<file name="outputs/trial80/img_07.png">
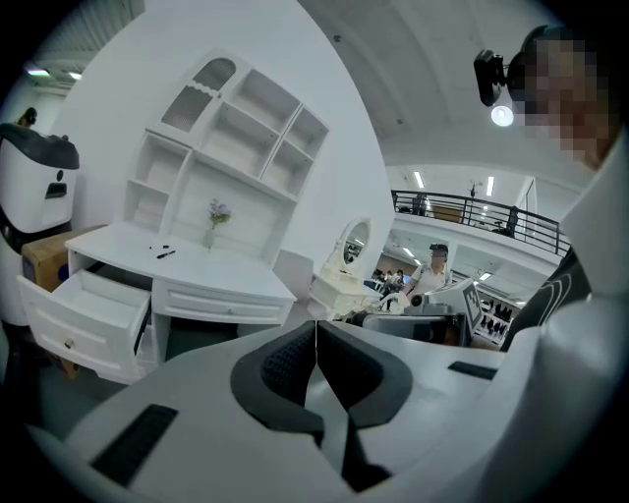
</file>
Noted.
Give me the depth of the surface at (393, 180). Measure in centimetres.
Close to 538.4 centimetres.

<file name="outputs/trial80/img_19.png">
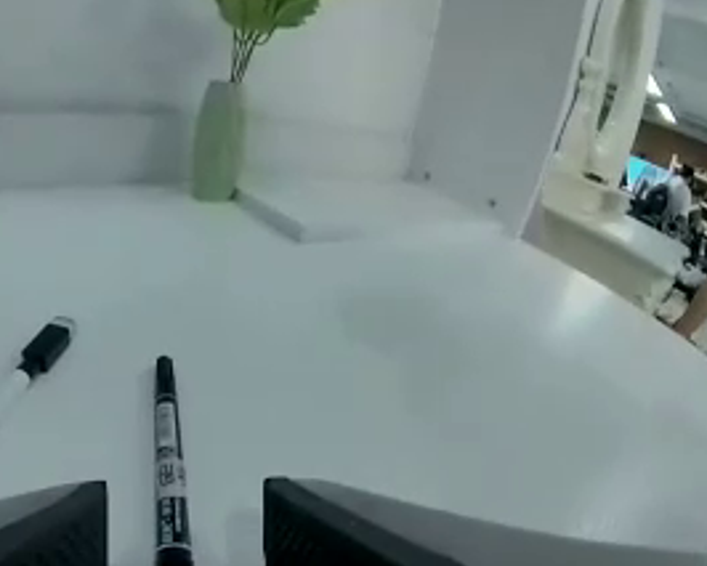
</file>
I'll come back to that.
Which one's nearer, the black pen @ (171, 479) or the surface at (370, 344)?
The black pen @ (171, 479).

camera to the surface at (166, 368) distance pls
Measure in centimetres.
I'd estimate 16.5 centimetres.

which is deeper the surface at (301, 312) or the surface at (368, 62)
I'd go with the surface at (368, 62).

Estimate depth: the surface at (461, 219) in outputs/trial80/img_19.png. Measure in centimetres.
Roughly 59.3 centimetres.

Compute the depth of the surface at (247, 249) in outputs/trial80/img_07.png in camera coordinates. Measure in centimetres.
The depth is 112.7 centimetres.

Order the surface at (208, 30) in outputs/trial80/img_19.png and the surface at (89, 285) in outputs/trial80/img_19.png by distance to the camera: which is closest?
The surface at (89, 285) in outputs/trial80/img_19.png is nearer the lens.

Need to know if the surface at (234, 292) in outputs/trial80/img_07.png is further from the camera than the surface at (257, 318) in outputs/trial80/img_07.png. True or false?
False.

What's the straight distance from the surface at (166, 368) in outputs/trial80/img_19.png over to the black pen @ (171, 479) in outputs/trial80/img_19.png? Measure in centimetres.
The distance is about 6.0 centimetres.

